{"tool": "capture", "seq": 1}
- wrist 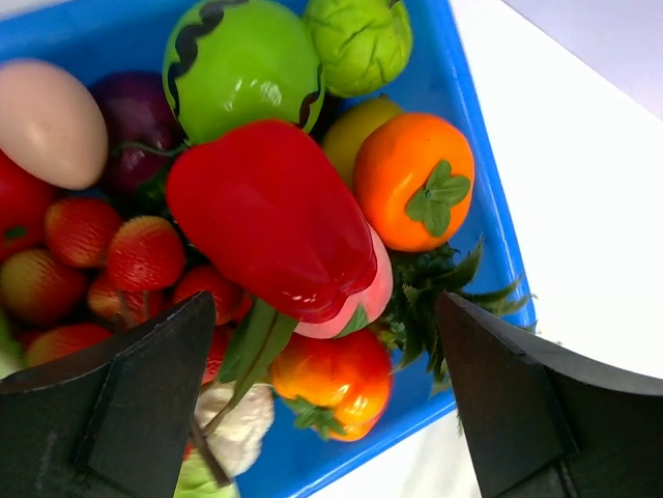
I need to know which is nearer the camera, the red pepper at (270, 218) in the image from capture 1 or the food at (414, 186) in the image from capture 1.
The red pepper.
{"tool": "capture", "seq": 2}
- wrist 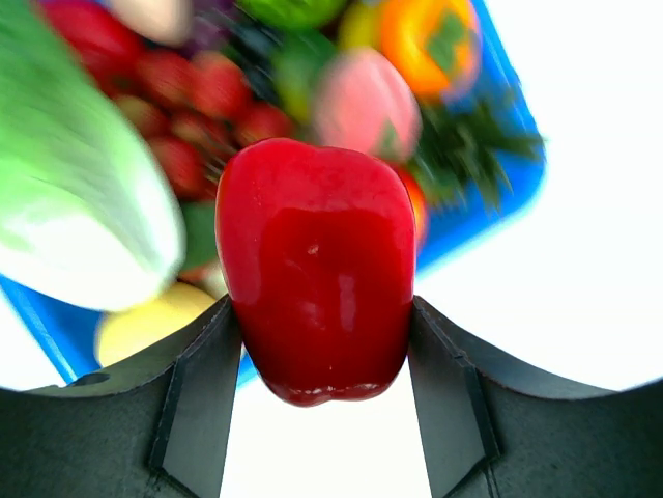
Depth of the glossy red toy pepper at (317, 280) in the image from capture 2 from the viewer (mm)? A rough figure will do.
111 mm.
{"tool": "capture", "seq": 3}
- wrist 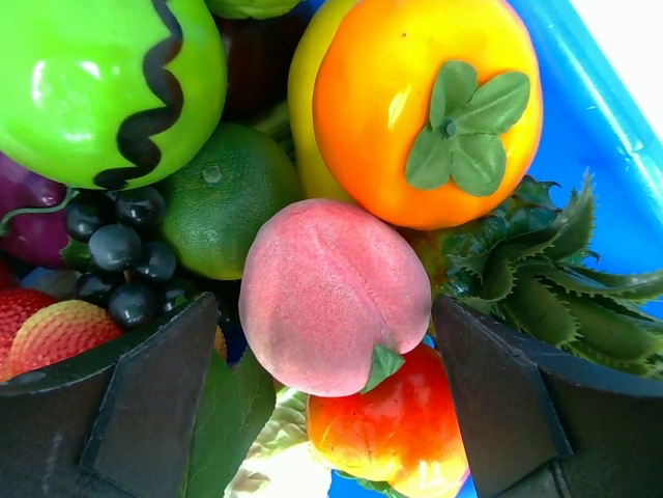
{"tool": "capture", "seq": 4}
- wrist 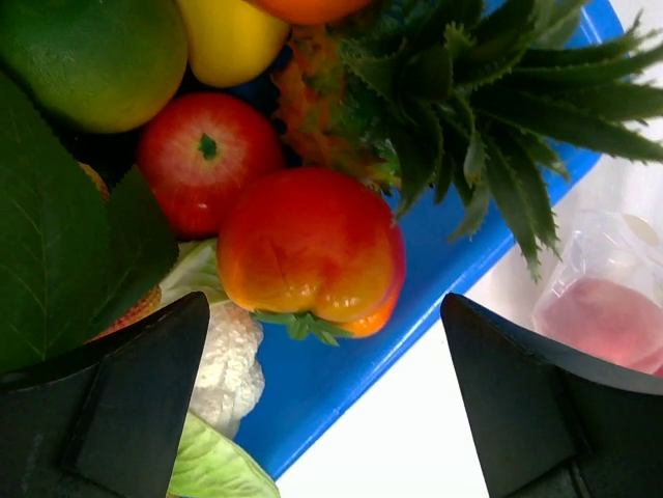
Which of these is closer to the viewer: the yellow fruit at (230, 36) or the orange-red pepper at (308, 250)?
The orange-red pepper.
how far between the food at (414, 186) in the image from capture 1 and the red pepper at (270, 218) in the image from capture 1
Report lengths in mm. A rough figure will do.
98 mm.
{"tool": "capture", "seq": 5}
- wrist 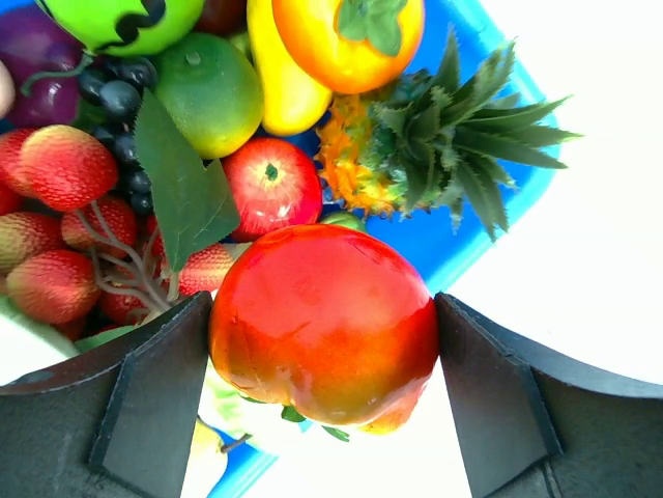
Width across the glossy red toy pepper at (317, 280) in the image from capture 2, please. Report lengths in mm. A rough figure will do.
56 mm.
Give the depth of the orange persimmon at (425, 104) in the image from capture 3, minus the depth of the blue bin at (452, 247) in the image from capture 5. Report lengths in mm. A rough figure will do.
-132 mm.
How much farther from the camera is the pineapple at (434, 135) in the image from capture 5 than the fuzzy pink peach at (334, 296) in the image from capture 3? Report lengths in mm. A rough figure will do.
63 mm.
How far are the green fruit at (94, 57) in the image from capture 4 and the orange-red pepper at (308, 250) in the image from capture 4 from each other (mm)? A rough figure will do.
106 mm.
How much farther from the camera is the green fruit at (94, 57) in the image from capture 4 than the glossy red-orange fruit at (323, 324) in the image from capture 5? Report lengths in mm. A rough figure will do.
39 mm.
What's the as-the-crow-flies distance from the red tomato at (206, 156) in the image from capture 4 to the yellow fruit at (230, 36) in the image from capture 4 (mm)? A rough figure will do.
53 mm.
